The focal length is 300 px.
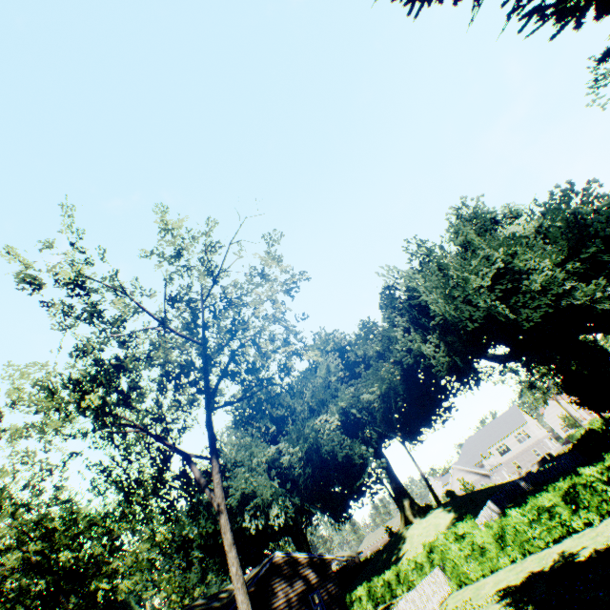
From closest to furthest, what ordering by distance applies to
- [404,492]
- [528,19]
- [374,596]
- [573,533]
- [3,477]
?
[528,19] → [3,477] → [573,533] → [374,596] → [404,492]

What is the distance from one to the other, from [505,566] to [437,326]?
18809 millimetres

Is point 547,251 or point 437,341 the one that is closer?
point 547,251

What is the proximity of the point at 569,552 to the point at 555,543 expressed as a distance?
2799 mm

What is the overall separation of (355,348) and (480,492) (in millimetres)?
24596

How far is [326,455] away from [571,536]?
1936cm

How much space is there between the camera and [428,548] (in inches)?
1016

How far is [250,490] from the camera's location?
30.4 metres

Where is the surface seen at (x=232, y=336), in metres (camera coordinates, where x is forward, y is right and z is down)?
(18.69, -4.47, 1.96)

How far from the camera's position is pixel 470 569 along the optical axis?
1772 centimetres

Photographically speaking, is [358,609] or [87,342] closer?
[87,342]

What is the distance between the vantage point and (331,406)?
36.2 meters

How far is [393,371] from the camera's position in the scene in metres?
38.2

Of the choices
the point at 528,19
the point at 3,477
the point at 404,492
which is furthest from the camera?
the point at 404,492

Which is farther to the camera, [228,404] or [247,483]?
[247,483]

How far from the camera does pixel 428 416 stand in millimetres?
42094

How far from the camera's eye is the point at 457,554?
60.7ft

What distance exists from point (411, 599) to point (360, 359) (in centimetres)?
3148

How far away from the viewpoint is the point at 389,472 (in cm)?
4525

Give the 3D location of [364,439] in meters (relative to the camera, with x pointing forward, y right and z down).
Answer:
(41.09, 8.03, 18.17)

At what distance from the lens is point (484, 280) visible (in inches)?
900

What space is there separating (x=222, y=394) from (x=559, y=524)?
66.5 feet

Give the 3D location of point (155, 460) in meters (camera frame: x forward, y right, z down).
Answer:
(17.97, -8.79, 9.18)
